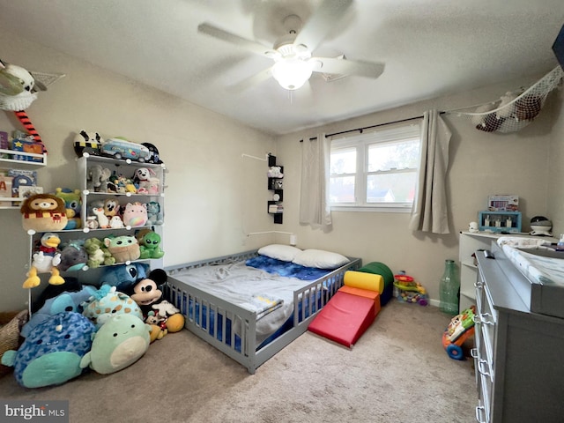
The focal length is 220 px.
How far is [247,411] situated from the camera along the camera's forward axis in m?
1.23

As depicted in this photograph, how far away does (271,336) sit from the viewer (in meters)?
1.75

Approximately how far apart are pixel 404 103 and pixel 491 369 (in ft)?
8.75

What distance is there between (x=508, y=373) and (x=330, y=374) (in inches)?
41.6

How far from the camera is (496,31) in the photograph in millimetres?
1508

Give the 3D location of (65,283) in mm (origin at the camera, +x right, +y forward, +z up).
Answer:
(-1757, 1802, -583)

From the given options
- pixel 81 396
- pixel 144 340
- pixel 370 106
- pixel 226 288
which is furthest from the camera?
pixel 370 106

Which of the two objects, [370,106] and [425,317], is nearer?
[425,317]

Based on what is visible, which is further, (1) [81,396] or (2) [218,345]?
(2) [218,345]

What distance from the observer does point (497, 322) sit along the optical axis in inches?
29.2

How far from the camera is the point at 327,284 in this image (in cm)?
241

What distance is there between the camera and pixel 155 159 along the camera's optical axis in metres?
2.18

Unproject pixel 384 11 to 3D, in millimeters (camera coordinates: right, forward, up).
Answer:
(635, 1372, 1234)

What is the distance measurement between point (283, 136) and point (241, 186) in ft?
3.90

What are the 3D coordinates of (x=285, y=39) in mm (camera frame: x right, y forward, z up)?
(23, 1294, 1005)

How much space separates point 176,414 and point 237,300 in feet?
2.58

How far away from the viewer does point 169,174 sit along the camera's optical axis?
253 centimetres

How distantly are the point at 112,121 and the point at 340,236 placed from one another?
296 cm

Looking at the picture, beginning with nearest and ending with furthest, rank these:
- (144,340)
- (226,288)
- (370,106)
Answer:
(144,340), (226,288), (370,106)

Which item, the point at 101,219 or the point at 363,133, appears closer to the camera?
the point at 101,219

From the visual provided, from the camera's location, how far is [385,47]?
1681 mm

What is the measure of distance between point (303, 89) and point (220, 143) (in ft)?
4.43

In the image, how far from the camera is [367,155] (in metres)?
3.00
